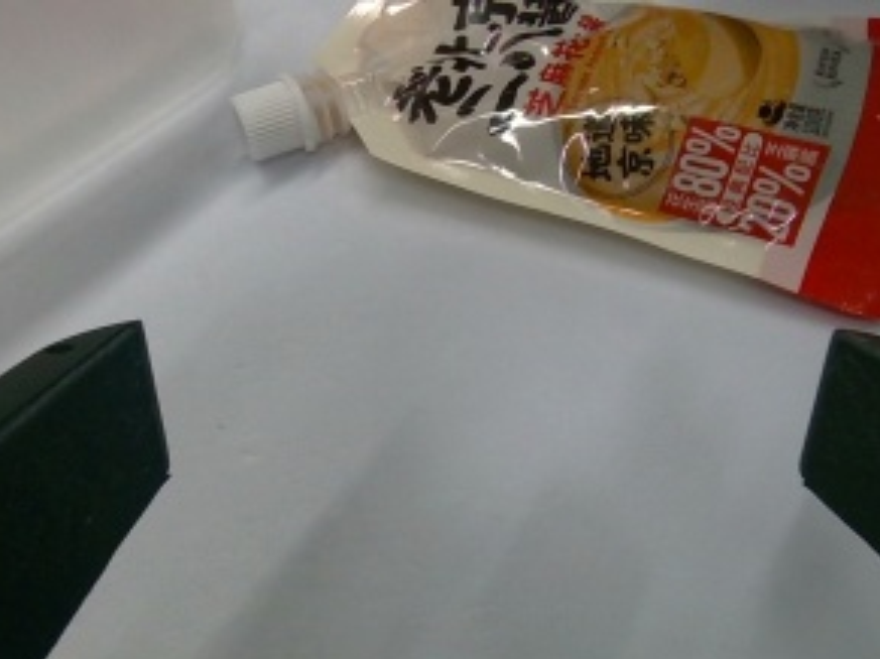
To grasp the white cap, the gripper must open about 1.7 cm.
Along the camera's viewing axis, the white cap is 16.7 cm out.
